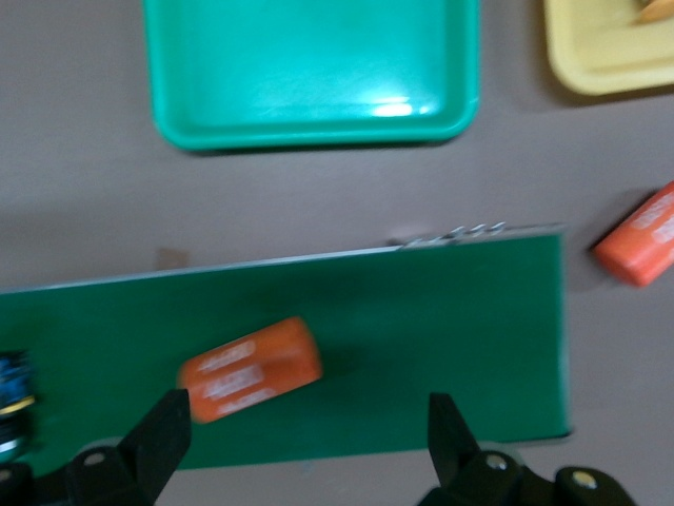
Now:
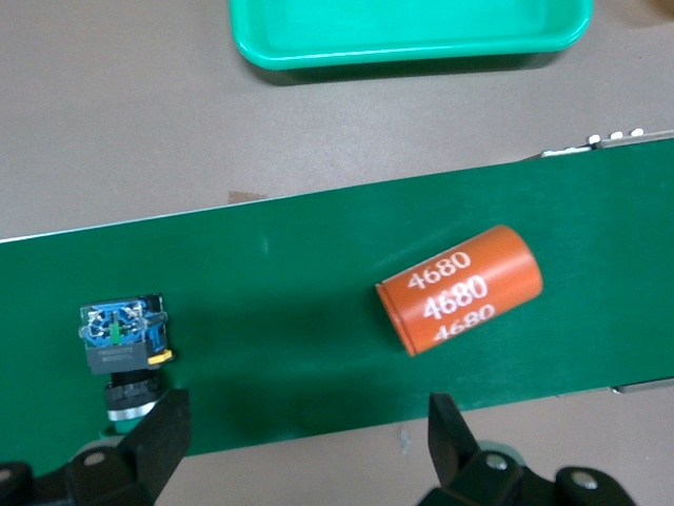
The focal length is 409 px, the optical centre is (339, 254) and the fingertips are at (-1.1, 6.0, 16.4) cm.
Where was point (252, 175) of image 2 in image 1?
[177, 235]
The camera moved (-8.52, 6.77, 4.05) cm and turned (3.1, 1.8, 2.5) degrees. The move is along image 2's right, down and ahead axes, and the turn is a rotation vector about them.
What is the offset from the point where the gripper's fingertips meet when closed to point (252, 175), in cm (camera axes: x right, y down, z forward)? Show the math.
Same point in image 1: (177, 235)
Lens distortion: small
With the camera's turn undone = (177, 235) rotated by (-3.1, -1.8, -2.5) degrees = (162, 264)
Disparity in x = 162 - 252 = -90 px
Pixels from centre = 162 - 339 = -177 px
Depth = (focal length * move right - pixels from centre * move ahead) / disparity = (409 * (-8.52) - (-177) * 4.05) / (-90) = (-3484.68 - (-716.85)) / (-90) = -2767.83 / (-90) = 30.8 cm
Right of the camera = (x - centre x) * depth / focal length = (252 - 339) * 30.8 / 409 = -6.6 cm
Down from the camera = (y - centre y) * depth / focal length = (175 - 254) * 30.8 / 409 = -5.9 cm
Offset = (right, down, depth) - fingertips = (-6.6, -5.9, 30.8) - (-1.1, 6.0, 16.4) = (-5.5, -11.9, 14.4) cm
Between the fingers? no
